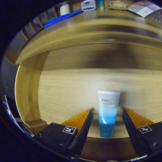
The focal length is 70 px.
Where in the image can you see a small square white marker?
[69, 129]

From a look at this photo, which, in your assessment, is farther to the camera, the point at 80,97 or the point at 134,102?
the point at 80,97

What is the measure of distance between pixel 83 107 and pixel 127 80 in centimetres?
13.0

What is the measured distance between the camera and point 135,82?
0.441ft

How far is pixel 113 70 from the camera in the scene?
15.8 centimetres

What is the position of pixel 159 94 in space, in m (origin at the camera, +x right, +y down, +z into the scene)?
(0.192, 0.041, 0.098)

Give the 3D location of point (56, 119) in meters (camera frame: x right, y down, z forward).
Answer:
(-0.095, 0.135, 0.192)

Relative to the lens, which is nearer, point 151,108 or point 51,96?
point 151,108

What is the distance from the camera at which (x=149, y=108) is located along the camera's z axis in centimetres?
10.3

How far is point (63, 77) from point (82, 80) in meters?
0.061

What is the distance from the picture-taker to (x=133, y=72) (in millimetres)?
139

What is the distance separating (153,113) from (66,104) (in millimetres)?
235

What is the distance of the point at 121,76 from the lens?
150 millimetres

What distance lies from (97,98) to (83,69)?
0.091 meters

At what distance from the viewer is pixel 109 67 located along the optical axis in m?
0.163

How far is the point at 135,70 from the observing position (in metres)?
0.137

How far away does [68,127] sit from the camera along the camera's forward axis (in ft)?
0.246

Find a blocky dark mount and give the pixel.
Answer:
(57, 135)
